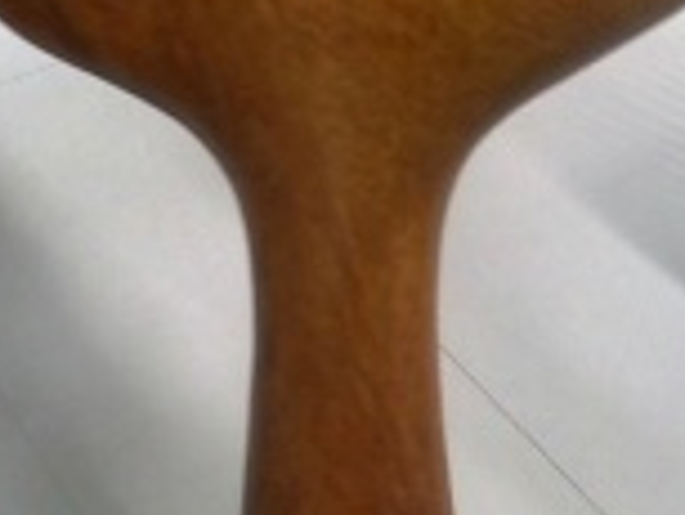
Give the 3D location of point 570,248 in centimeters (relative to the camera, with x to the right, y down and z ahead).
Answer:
(5.9, -0.2, 26.2)

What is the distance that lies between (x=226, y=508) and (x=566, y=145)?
150 mm

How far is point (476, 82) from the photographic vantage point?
0.096m

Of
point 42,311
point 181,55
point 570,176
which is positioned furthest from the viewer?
point 570,176

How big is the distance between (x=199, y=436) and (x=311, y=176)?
128 millimetres

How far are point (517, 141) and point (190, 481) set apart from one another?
14.2 centimetres

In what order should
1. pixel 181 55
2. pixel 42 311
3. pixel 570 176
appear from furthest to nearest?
1. pixel 570 176
2. pixel 42 311
3. pixel 181 55

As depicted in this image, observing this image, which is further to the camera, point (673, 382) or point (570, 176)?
point (570, 176)

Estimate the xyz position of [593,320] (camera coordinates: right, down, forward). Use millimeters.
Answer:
(61, 16, 247)

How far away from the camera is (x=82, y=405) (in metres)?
0.211

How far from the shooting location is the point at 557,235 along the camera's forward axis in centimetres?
26.4

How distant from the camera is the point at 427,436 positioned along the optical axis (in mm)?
95

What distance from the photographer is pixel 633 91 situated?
12.08 inches

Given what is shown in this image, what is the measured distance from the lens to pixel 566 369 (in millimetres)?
237

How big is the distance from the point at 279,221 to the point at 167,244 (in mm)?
152

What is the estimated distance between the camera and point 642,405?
0.764ft

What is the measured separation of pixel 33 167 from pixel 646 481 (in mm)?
169

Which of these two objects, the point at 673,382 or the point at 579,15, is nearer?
the point at 579,15

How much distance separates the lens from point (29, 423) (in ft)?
0.675

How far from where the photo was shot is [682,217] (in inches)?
10.85

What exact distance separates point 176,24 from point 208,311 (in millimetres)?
146

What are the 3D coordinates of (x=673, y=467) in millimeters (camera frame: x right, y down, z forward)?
(73, 47, 223)
